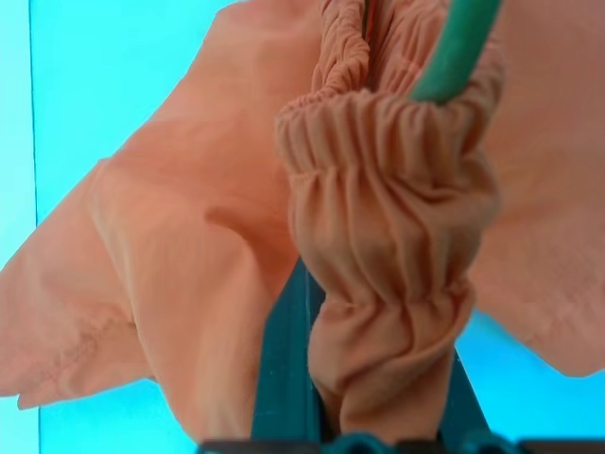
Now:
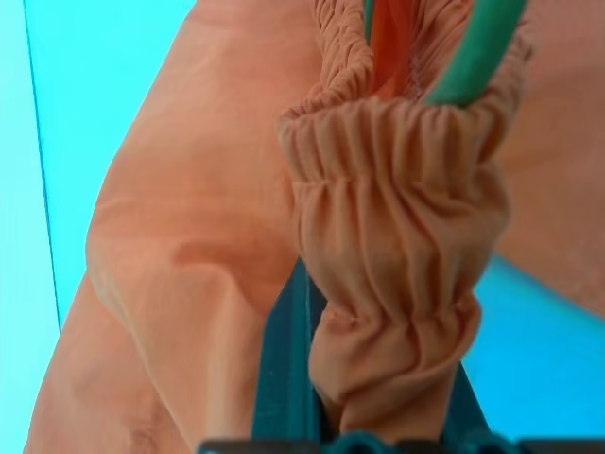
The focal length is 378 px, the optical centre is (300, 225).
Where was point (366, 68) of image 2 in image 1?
moved
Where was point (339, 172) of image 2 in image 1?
moved
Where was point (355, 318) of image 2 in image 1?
moved
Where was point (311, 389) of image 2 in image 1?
on the gripper
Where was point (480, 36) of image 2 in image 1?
on the gripper
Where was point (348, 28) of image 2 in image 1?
moved
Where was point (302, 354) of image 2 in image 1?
on the gripper
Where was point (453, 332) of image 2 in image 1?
on the gripper
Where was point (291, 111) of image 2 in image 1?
moved
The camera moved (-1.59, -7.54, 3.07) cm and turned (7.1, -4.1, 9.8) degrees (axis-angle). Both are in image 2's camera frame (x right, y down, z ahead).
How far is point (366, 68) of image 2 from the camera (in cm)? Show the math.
Match in image 1: it moved, so can't triangulate
Estimated depth ≈ 7.8 cm
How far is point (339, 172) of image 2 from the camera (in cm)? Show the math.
Match in image 1: it moved, so can't triangulate
Estimated depth ≈ 6.6 cm
